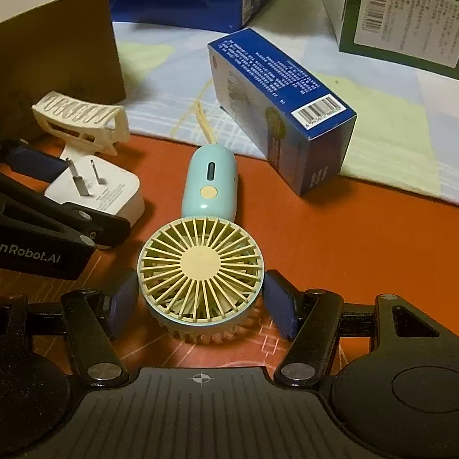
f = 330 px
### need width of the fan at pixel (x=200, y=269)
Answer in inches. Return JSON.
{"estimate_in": 2.1}

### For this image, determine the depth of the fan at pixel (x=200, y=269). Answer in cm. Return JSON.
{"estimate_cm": 14.0}

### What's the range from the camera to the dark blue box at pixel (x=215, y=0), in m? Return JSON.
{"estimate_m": 0.351}

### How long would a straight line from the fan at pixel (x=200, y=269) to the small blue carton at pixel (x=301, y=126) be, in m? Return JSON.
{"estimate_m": 0.097}

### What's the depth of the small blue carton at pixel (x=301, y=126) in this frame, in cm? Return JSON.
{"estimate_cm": 17.6}

